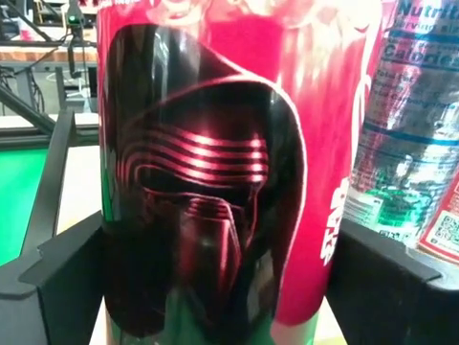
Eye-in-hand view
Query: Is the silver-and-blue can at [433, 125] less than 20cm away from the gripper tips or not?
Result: yes
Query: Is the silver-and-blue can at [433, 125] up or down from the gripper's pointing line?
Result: up
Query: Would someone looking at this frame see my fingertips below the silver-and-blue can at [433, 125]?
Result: yes
